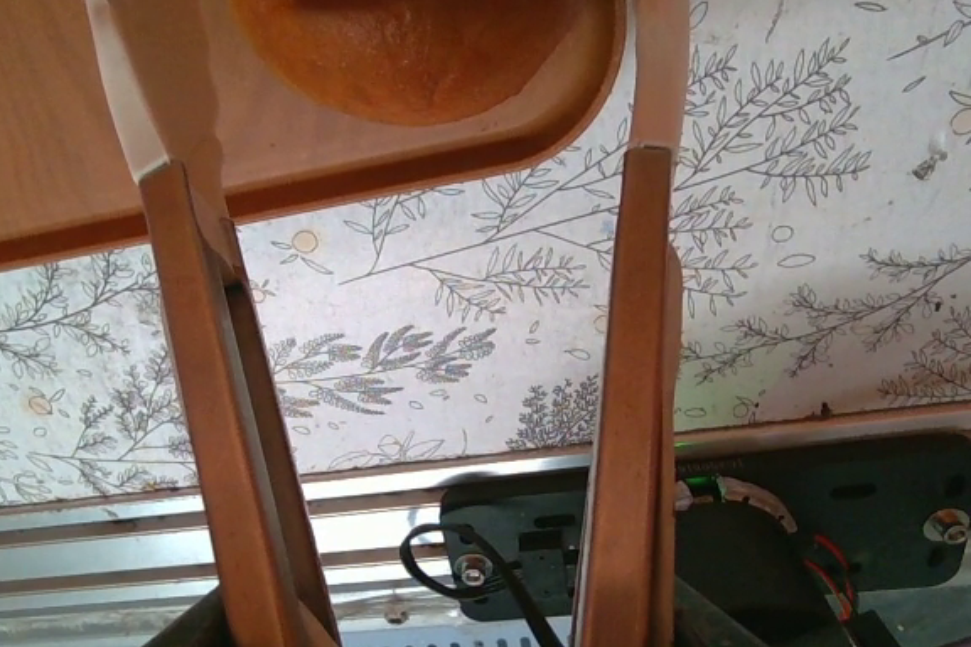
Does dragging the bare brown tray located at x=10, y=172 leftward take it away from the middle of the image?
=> yes
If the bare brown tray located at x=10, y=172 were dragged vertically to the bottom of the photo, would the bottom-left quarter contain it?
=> yes
